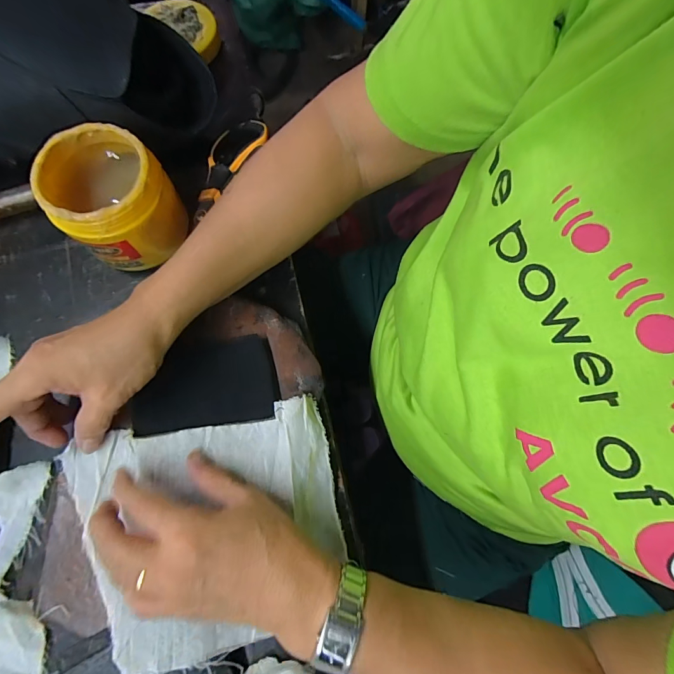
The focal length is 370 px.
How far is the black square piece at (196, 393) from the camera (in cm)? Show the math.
Endpoints: (130, 403), (277, 381)
Physical size ≈ 12.2 cm
Size in the image = √((277 - 130)² + (403 - 381)²) = 149 px
Distance = focal length · physical size / size in the image = 370 · 12.2 / 149 = 30.3 cm
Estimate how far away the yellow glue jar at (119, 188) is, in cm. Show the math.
Endpoints: (47, 140), (176, 250)
Physical size ≈ 14.8 cm
Size in the image = √((176 - 47)² + (250 - 140)²) = 170 px
Distance = focal length · physical size / size in the image = 370 · 14.8 / 170 = 32.2 cm
